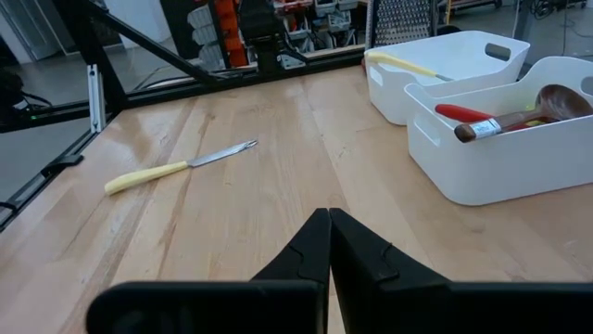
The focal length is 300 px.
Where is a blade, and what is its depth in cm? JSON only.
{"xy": [233, 149], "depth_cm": 45.0}
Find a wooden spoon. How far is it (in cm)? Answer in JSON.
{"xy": [561, 106], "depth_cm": 30.7}
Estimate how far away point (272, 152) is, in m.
0.427
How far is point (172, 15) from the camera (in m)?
3.366
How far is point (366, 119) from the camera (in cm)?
46.9
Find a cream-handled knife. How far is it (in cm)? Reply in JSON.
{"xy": [136, 177], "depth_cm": 40.7}
